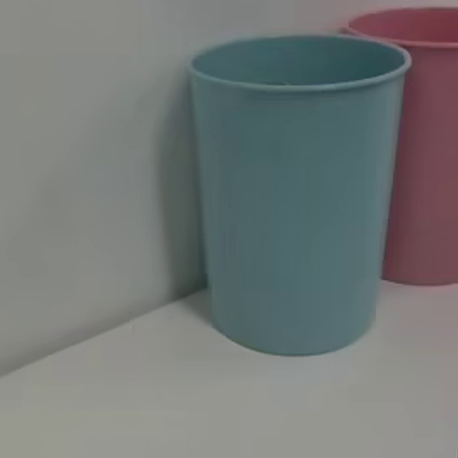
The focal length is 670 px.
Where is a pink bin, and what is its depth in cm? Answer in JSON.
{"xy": [452, 144], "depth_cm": 55.7}
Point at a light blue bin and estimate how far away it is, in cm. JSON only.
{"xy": [296, 193], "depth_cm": 47.9}
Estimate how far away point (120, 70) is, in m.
0.512
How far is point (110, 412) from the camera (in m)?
0.510
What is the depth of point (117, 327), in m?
0.605
